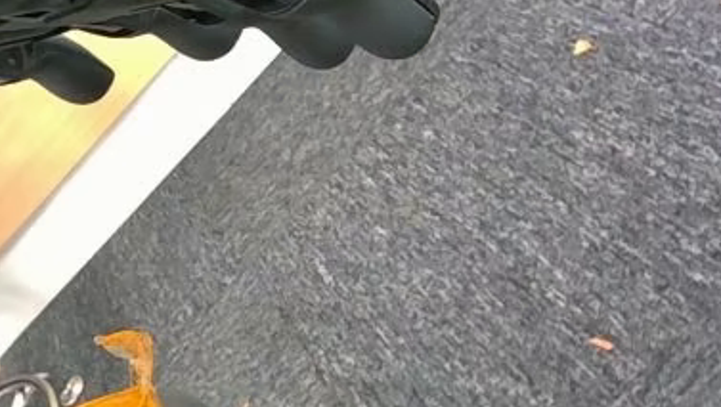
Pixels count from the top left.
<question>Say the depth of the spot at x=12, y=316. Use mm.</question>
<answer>849 mm.</answer>
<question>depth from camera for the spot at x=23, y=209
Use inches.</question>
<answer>Roughly 32.9 in.</answer>
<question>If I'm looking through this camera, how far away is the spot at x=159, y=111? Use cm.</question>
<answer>Somewhere near 79.2 cm.</answer>
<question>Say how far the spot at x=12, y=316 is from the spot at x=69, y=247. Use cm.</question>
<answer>My estimate is 10.7 cm.</answer>
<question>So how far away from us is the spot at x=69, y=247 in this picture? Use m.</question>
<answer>Estimated at 0.834 m.</answer>
